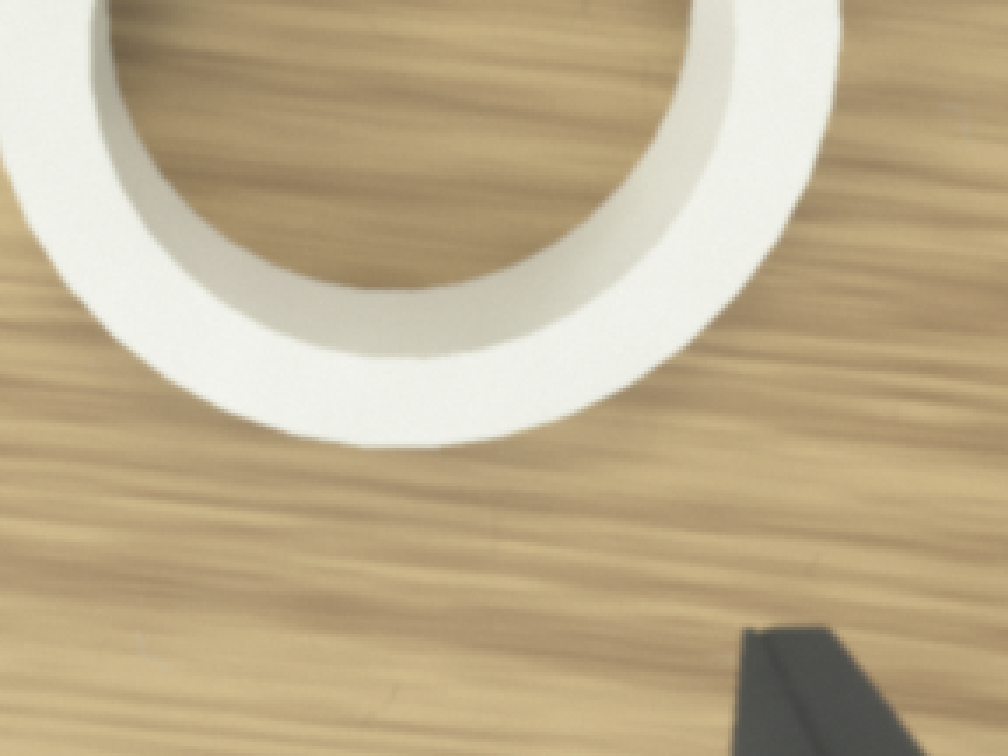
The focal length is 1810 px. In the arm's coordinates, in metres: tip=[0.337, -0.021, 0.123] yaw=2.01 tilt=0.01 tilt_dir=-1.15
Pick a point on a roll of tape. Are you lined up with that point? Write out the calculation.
Roll of tape: at (526, 309)
Spot straight below the gripper: (275, 159)
Error right in the picture ≈ 0.032 m
Error up in the picture ≈ -0.015 m
Picture right, in the arm's axes = (cos(yaw), sin(yaw)) = (cos(2.01), sin(2.01)) = (-0.425, 0.905)
Picture up, in the arm's axes = (-sin(yaw), cos(yaw)) = (-0.905, -0.425)
Move = error right × picture right + error up × picture up = 0.032 × (-0.425, 0.905) + (-0.015) × (-0.905, -0.425) = (0.000, 0.035) m
New position = tip + move = (0.337, -0.021) + (0.000, 0.035) = (0.337, 0.014) m
Length of the move = √(0.000² + 0.035²) = 0.035 m
Lined up (within 0.02 m)? 0.035 ≥ 0.02, so no
